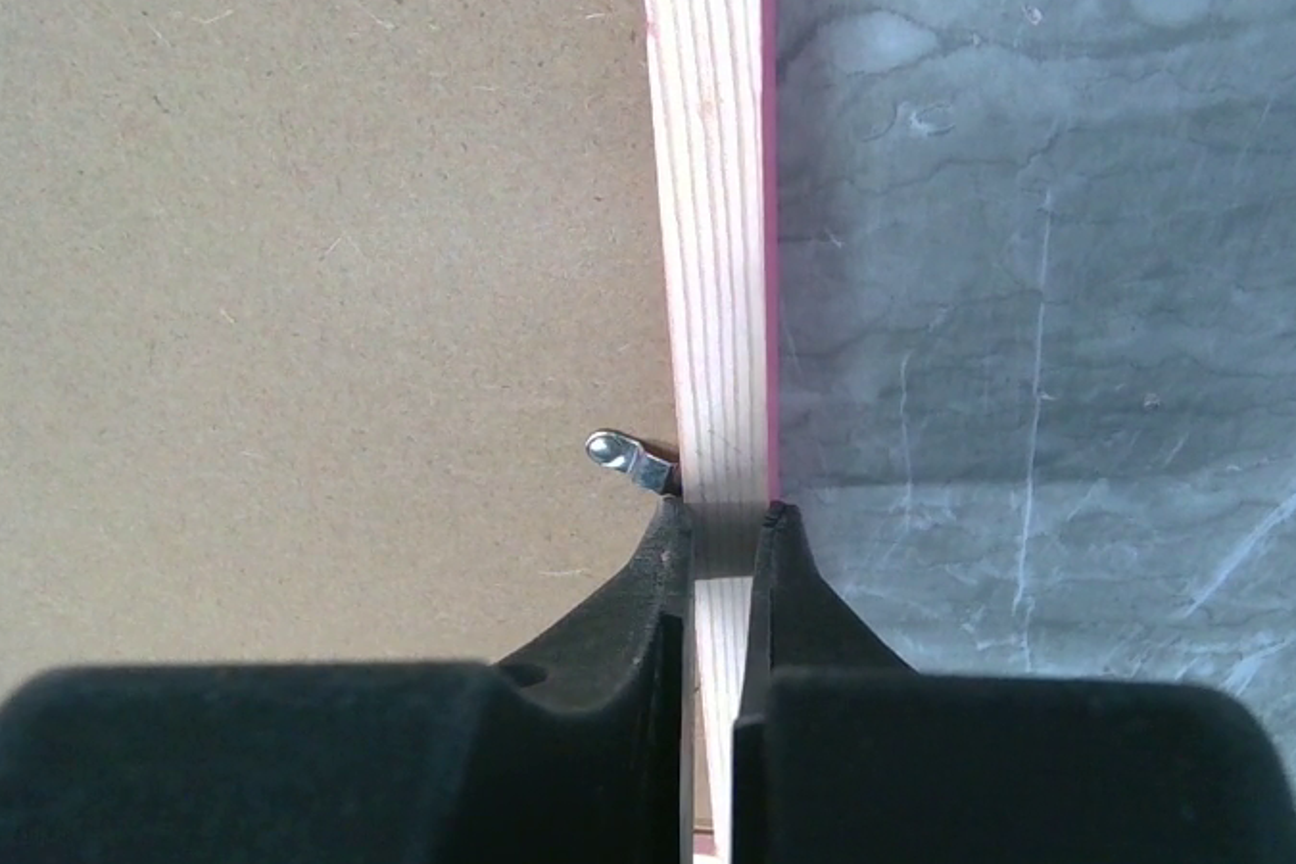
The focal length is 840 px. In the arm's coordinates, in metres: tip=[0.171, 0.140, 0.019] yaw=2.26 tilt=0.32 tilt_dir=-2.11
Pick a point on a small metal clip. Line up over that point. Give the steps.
Small metal clip: pixel (619, 454)
Going straight down, the gripper lands at: (746, 472)
Offset right in the image ≈ -0.020 m
Offset up in the image ≈ 0.012 m
Image right, in the arm's axes = (cos(yaw), sin(yaw)) = (cos(2.26), sin(2.26)) = (-0.636, 0.772)
Image up, in the arm's axes = (-sin(yaw), cos(yaw)) = (-0.772, -0.636)
Move = offset right · image right + offset up · image up = -0.020 · (-0.636, 0.772) + 0.012 · (-0.772, -0.636) = (0.003, -0.023) m
New position = tip + move = (0.171, 0.140) + (0.003, -0.023) = (0.174, 0.117) m
Distance to move = √(0.003² + (-0.023)²) = 0.023 m
Lined up already (within 0.02 m)? 0.023 ≥ 0.02, so no
